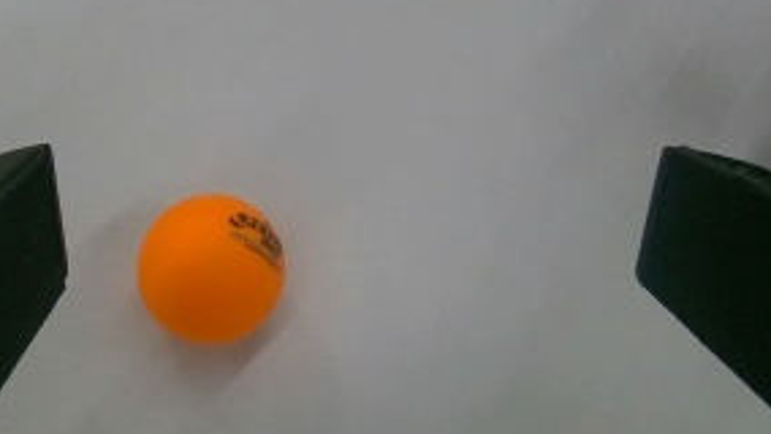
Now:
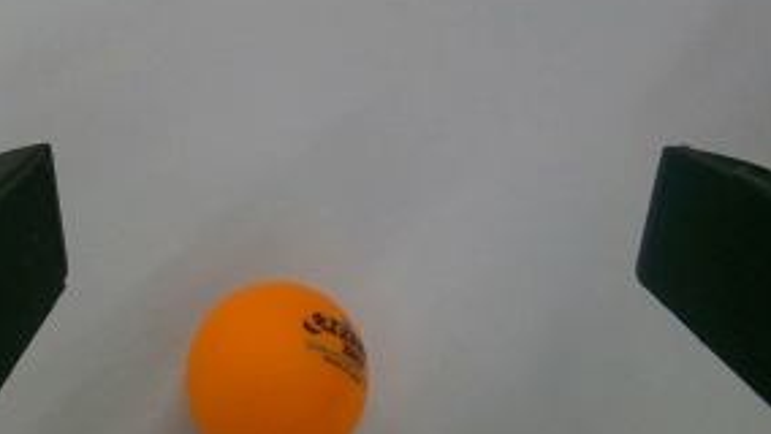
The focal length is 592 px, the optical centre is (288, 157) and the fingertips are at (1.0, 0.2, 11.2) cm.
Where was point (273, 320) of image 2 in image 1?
[207, 220]
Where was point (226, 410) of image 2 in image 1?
[168, 289]
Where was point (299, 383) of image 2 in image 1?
[226, 267]
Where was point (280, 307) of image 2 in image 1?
[213, 211]
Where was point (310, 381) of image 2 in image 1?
[235, 264]
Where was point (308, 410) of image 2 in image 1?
[232, 287]
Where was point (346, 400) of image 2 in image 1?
[264, 280]
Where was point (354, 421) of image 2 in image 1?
[272, 300]
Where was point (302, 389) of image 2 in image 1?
[228, 271]
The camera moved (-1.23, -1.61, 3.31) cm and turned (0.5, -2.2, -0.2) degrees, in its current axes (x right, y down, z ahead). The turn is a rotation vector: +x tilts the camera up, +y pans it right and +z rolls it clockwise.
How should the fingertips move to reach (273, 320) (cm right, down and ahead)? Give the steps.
Match in image 1: (207, 220)
Lens distortion: small
With the camera's turn undone = (207, 220) rotated by (-0.5, 2.2, 0.2) degrees = (230, 225)
Parallax in y = 225 − 320 = -95 px
Pixels from centre = 225 − 157 = 68 px
Depth = (focal length × move down − pixels from centre × move ahead) / parallax = (592 × (-1.61) − 68 × 3.31) / (-95) = (-953.12 − 225.08) / (-95) = -1178.2 / (-95) = 12.4 cm
Right of the camera = (x − centre x) × depth / focal length = (273 − 288) × 12.4 / 592 = -0.3 cm
Down from the camera = (y − centre y) × depth / focal length = (320 − 157) × 12.4 / 592 = 3.4 cm
From the fingertips = (right, down, depth) − fingertips = (-0.3, 3.4, 12.4) − (1.0, 0.2, 11.2) = (-1.3, 3.2, 1.2) cm
Between the fingers? no
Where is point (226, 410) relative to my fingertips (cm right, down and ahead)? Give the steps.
Match in image 1: (168, 289)
Lens distortion: small
With the camera's turn undone = (168, 289) rotated by (-0.5, 2.2, 0.2) degrees = (191, 293)
Parallax in y = 293 − 410 = -117 px
Pixels from centre = 293 − 157 = 136 px
Depth = (focal length × move down − pixels from centre × move ahead) / parallax = (592 × (-1.61) − 136 × 3.31) / (-117) = (-953.12 − 450.16) / (-117) = -1403.28 / (-117) = 12.0 cm
Right of the camera = (x − centre x) × depth / focal length = (226 − 288) × 12.0 / 592 = -1.3 cm
Down from the camera = (y − centre y) × depth / focal length = (410 − 157) × 12.0 / 592 = 5.1 cm
From the fingertips = (right, down, depth) − fingertips = (-1.3, 5.1, 12.0) − (1.0, 0.2, 11.2) = (-2.3, 4.9, 0.8) cm
Between the fingers? no
